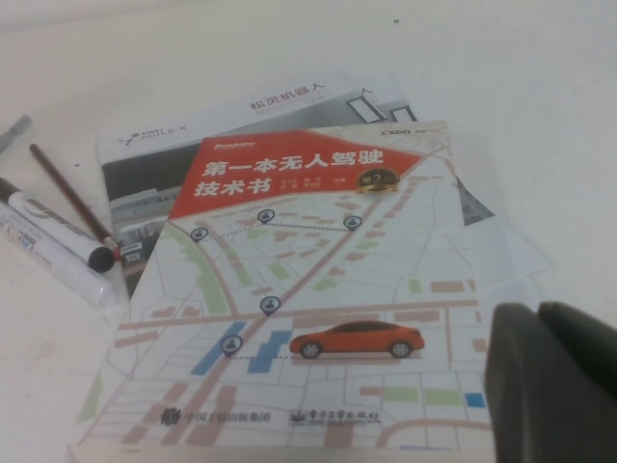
[request] Judging by depth only, is the spot at pixel (392, 390) nearer to the viewer than the pen at (52, 227)?
[reply] Yes.
[request] what is distance of the spot at pixel (108, 45) to the camera
No need to be exact. Write numbers in words.
[reply] Sixty-seven centimetres.
[request] Along the viewing direction, how far away is the spot at pixel (296, 149)? No need to be exact. Write numbers in words.
[reply] Forty centimetres.
